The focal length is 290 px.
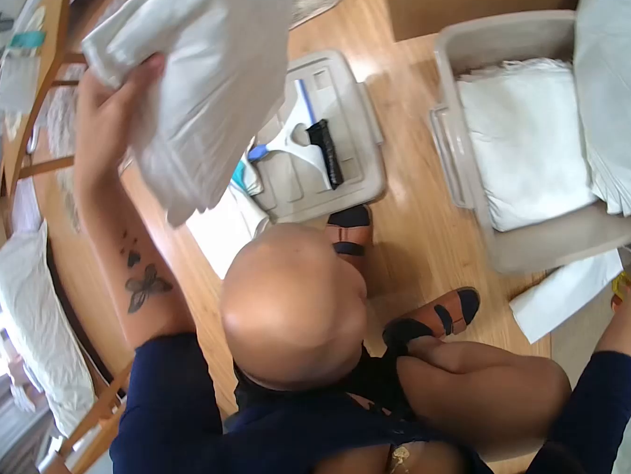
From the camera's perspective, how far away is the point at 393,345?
1.833 feet

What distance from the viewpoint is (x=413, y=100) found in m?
0.491

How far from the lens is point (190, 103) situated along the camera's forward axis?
21.2cm

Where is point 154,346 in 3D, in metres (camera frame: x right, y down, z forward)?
(-0.182, 0.118, 0.267)

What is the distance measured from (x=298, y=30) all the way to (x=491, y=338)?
846mm

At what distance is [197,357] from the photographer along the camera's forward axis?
0.297m

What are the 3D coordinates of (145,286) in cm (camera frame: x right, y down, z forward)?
(-16.9, 4.8, 24.6)

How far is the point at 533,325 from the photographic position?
50.4cm

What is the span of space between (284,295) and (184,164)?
0.167 meters

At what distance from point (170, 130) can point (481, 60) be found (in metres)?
0.527

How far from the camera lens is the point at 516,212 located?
1.172 ft

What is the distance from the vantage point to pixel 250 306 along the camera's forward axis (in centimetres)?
21.6

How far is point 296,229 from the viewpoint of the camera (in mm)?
247

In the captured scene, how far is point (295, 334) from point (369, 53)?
0.532 meters

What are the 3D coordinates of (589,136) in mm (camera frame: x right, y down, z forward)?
(404, -155, 265)

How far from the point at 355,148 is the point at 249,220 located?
0.257 meters

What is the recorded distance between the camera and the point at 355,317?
10.42 inches

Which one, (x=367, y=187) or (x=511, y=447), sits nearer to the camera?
(x=511, y=447)

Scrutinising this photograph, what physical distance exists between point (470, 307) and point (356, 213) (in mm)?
324
